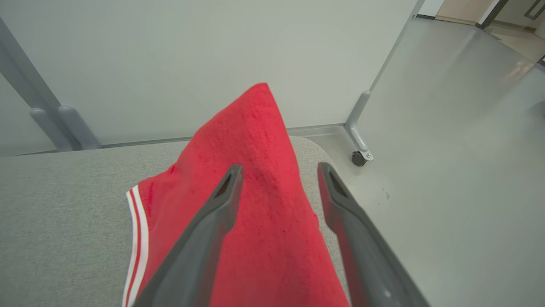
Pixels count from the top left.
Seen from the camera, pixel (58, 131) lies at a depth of 578 mm.
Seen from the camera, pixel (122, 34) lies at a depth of 452 mm.
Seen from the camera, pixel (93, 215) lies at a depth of 250 mm.
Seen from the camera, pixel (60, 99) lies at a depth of 528 mm.
